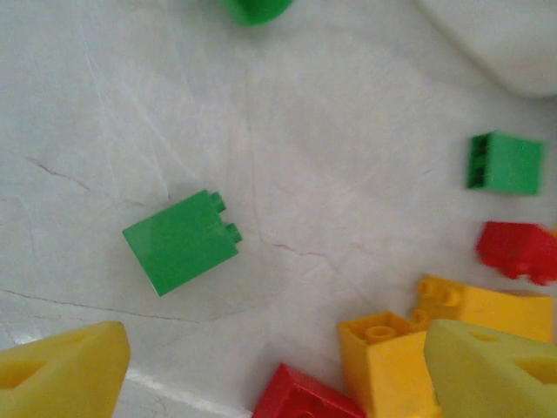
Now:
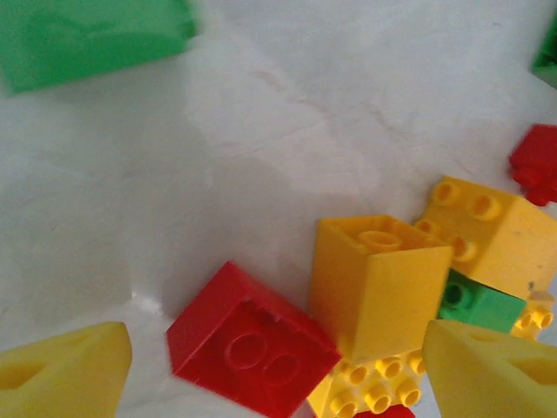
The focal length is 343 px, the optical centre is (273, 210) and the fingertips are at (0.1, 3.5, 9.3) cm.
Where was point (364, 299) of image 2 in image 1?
[371, 379]
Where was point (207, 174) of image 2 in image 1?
[258, 308]
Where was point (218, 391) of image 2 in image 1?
out of view
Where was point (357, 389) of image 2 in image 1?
out of view
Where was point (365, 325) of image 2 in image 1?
[378, 398]
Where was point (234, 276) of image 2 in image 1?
[286, 372]
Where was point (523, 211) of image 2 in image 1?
[477, 295]
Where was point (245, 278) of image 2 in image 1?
[295, 372]
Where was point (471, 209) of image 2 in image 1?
[441, 299]
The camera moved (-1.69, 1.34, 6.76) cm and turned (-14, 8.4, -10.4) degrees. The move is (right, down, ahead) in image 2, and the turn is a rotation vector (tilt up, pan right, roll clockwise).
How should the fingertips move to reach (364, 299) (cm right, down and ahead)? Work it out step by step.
Same point in image 1: (371, 379)
Lens distortion: small
With the camera's turn undone = (371, 379) rotated by (14, -8.4, 10.4) degrees = (291, 291)
Parallax in x = 291 - 364 = -73 px
Pixels from centre = 291 - 273 = 18 px
Depth = (focal length · move right - pixels from centre · move ahead) / parallax = (343 · (-1.69) - 18 · 6.76) / (-73) = (-579.67 - 121.68) / (-73) = -701.35 / (-73) = 9.6 cm
Right of the camera = (x - centre x) · depth / focal length = (364 - 273) · 9.6 / 343 = 2.5 cm
Down from the camera = (y - centre y) · depth / focal length = (299 - 210) · 9.6 / 343 = 2.5 cm
Offset = (right, down, depth) - fingertips = (2.5, 2.5, 9.6) - (0.1, 3.5, 9.3) = (2.4, -1.0, 0.3) cm
Is that point where the fingertips would close? maybe
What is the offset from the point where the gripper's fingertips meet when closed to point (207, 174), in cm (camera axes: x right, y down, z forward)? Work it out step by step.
Same point in image 1: (258, 308)
Lens distortion: small
With the camera's turn undone = (258, 308) rotated by (14, -8.4, 10.4) degrees = (199, 214)
Parallax in y = 214 - 174 = 40 px
Pixels from centre = 214 - 210 = 4 px
Depth = (focal length · move down - pixels from centre · move ahead) / parallax = (343 · 1.34 - 4 · 6.76) / 40 = (459.62 - 27.04) / 40 = 432.58 / 40 = 10.8 cm
Right of the camera = (x - centre x) · depth / focal length = (207 - 273) · 10.8 / 343 = -2.1 cm
Down from the camera = (y - centre y) · depth / focal length = (174 - 210) · 10.8 / 343 = -1.1 cm
Offset = (right, down, depth) - fingertips = (-2.1, -1.1, 10.8) - (0.1, 3.5, 9.3) = (-2.2, -4.6, 1.5) cm
Is that point where the fingertips would close? no
